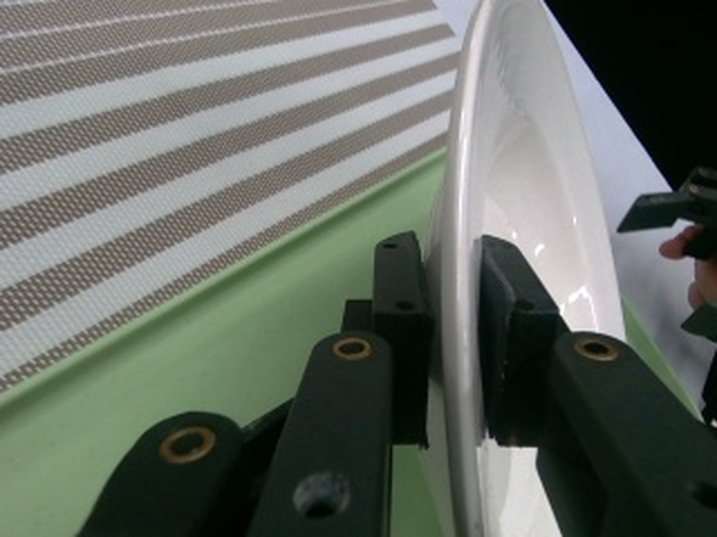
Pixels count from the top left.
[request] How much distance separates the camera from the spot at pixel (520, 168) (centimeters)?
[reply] 19.3
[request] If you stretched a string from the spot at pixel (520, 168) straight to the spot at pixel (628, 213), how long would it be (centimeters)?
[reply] 11.7
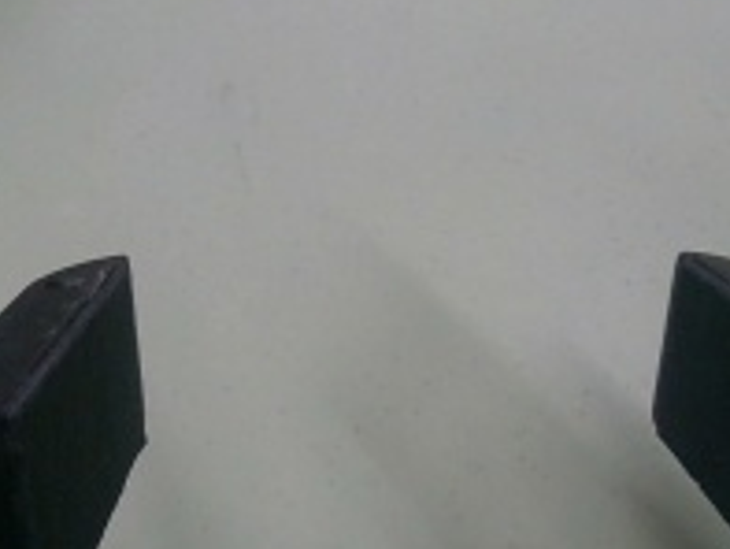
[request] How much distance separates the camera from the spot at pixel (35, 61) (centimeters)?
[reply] 22.6
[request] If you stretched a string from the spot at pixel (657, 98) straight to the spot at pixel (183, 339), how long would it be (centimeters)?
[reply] 10.1
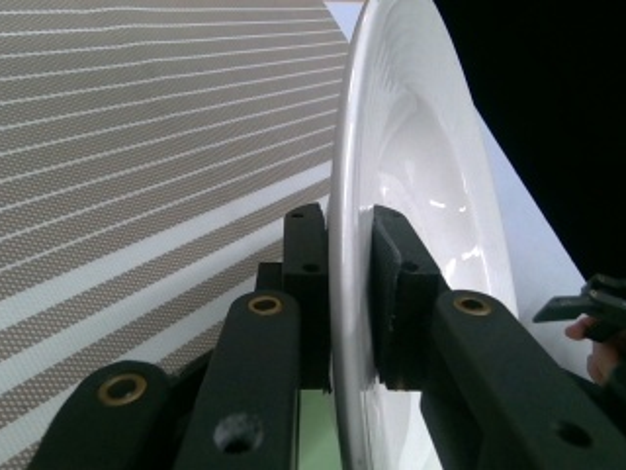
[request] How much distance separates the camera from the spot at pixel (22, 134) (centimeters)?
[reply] 19.5
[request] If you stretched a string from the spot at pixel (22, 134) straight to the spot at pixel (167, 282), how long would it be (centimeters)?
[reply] 9.8
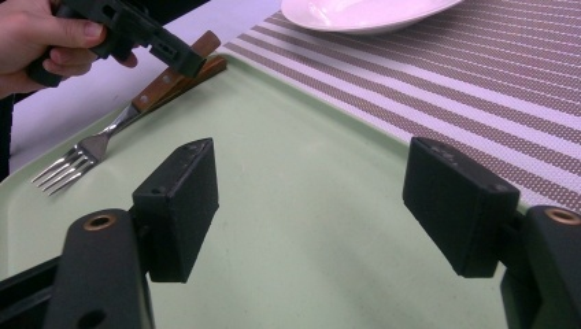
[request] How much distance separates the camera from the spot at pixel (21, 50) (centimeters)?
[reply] 25.1
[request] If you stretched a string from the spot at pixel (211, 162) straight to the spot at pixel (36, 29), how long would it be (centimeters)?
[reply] 25.9
